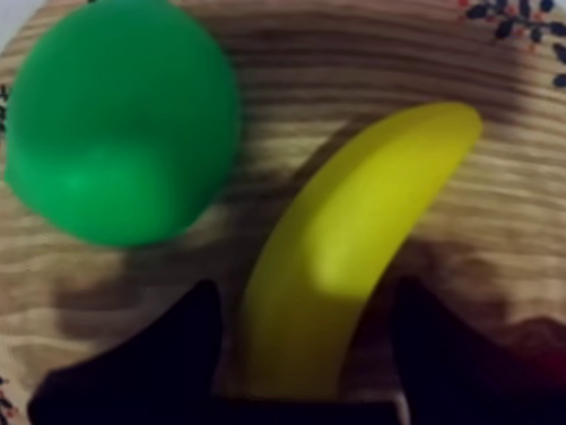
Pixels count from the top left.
What's the camera depth reading for the surface at (89,189)? I need it in inches. A rough figure will do.
4

Give the pixel coordinates of a banana.
(362,216)

